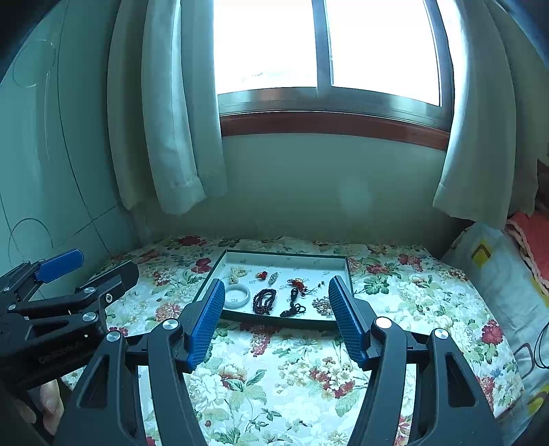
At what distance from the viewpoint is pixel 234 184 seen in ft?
2.325

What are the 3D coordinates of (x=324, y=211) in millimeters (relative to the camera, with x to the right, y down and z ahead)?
(165, -62, 715)

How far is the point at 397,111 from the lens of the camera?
59.5cm

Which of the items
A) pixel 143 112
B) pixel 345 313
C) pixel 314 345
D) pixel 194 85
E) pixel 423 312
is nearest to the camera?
pixel 345 313

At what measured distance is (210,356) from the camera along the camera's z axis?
32.1 centimetres

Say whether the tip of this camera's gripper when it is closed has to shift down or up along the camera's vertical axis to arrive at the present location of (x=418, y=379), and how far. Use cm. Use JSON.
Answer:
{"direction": "down", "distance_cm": 2.6}

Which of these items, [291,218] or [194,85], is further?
[291,218]

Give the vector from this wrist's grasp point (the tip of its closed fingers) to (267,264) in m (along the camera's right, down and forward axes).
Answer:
(-0.028, 0.057, 0.438)

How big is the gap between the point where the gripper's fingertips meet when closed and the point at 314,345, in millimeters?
284

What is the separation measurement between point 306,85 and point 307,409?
0.905m

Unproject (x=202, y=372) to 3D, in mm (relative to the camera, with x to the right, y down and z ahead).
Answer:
(-130, 249, 289)

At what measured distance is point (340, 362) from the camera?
0.995 feet

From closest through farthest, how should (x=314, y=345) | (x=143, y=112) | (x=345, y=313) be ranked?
(x=345, y=313) → (x=314, y=345) → (x=143, y=112)

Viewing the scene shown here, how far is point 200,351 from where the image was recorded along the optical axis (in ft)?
0.241

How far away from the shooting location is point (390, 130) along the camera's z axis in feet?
1.803

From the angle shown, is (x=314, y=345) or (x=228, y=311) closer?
(x=314, y=345)

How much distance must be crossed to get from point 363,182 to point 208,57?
63.5cm

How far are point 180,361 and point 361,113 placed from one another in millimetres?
784

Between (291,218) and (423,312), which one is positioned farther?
(291,218)

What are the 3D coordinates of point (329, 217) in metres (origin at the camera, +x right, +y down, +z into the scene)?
(0.185, -0.043, 0.721)

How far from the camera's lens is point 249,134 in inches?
24.46

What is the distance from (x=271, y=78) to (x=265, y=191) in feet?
1.457

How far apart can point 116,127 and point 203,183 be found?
399 mm

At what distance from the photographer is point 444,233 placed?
679 mm

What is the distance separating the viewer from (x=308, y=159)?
64.2cm

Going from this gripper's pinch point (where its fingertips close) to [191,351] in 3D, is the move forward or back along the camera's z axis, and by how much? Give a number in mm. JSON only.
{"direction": "back", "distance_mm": 62}

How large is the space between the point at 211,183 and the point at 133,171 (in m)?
0.316
